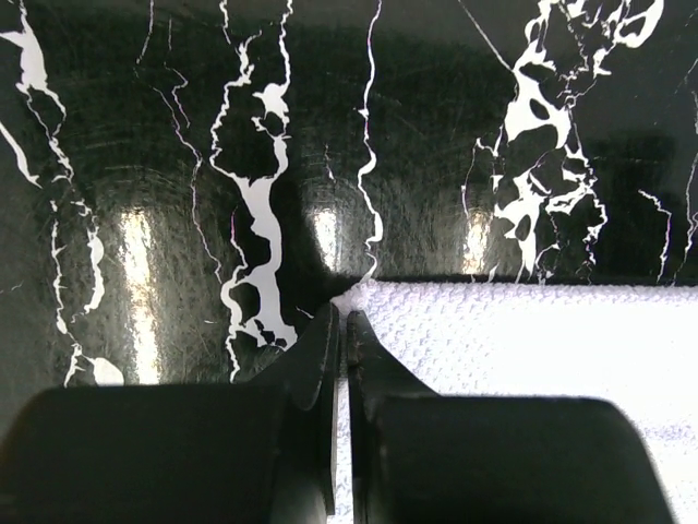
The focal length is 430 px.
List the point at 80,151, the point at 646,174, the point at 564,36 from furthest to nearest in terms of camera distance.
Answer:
the point at 646,174, the point at 564,36, the point at 80,151

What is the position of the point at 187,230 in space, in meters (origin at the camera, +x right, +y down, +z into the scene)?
(-0.052, -0.011, 0.134)

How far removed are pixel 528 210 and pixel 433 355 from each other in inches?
2.59

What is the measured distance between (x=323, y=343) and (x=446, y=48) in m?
0.10

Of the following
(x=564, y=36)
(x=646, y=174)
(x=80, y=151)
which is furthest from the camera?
(x=646, y=174)

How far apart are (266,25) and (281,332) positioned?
0.321ft

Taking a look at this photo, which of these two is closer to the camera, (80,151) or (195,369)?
(80,151)

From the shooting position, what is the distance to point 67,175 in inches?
4.82

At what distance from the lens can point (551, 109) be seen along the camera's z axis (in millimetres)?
152

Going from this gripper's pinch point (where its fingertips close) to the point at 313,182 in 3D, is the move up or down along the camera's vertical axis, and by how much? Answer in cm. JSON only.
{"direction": "up", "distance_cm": 4.7}

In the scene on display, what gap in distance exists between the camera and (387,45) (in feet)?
0.44

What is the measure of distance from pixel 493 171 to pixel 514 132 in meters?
0.01

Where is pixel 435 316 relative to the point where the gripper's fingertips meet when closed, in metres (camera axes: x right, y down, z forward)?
(0.034, -0.001, 0.011)

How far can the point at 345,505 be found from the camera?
160 millimetres

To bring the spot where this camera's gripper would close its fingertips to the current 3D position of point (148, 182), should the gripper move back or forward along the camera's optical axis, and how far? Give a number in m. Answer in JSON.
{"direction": "back", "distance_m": 0.021}

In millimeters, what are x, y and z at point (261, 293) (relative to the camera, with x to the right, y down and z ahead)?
(-30, 9, 145)

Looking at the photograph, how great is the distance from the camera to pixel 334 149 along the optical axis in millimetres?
138

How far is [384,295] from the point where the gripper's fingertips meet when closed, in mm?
18

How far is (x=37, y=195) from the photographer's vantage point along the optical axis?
122 mm

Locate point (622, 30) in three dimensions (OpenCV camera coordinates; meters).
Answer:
(0.097, -0.084, 0.151)

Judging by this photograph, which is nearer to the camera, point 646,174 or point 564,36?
point 564,36

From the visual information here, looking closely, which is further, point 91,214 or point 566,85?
point 566,85

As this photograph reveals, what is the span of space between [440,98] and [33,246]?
13.5 cm

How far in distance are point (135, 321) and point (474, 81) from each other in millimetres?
138

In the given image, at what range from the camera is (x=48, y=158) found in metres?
0.12

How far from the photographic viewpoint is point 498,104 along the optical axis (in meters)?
0.15

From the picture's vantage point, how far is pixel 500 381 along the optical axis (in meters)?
0.17
